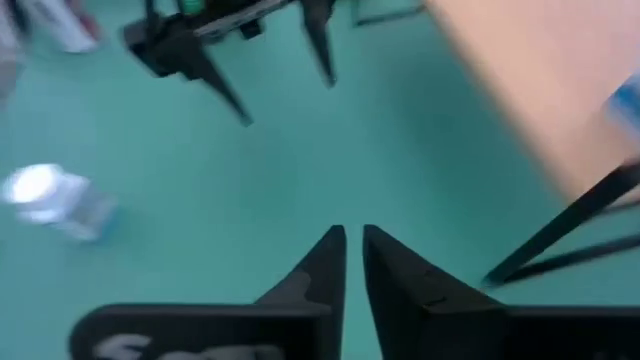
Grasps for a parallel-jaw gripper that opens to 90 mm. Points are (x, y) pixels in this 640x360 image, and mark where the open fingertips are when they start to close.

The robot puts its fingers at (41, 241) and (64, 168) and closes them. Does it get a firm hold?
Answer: Yes

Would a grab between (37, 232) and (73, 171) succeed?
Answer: Yes

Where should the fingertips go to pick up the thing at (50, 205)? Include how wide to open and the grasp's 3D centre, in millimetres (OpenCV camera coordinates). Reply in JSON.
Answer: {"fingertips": [[28, 231], [90, 170]], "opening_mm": 70, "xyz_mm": [-240, 16, 297]}

